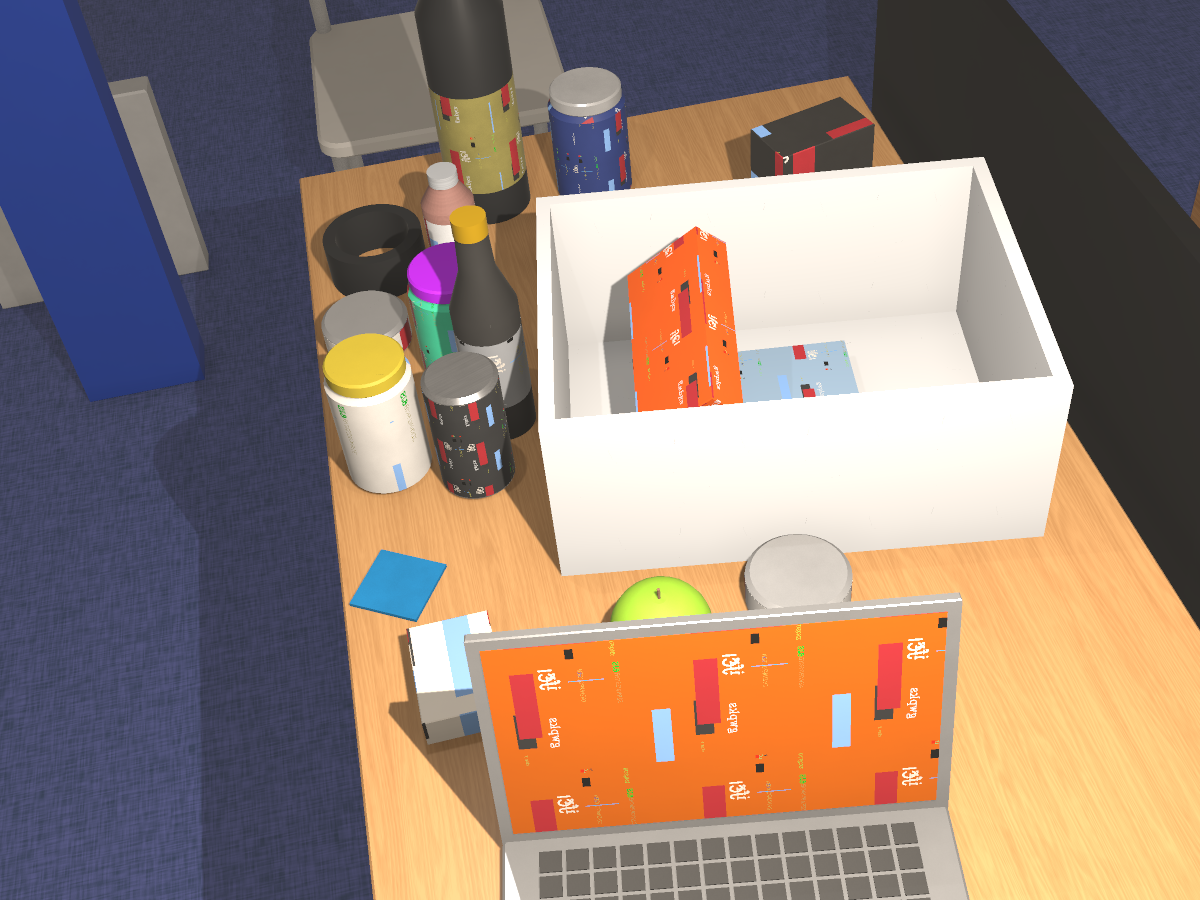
Prompt: Camera-to-surface at 742,518 range?
Response: ~3.9 ft.

Prompt: Report the depth value at the tile at 398,585.
Response: ~4.0 ft.

Prompt: What's the 3D distance the surface at 663,495 to the jar at 589,132?
Response: ~1.7 ft.

Prompt: The surface at 617,205 nearer to the lens than the jar at 589,132? Return a boolean.
Response: True

Prompt: How far does the can at 367,318 lie from the point of view of this shot?
Response: ~4.7 ft.

Prompt: What's the distance from my viewpoint to the surface at 802,653?
Response: ~3.1 ft.

Prompt: What's the camera depth reading for the surface at 919,295?
Response: ~4.6 ft.

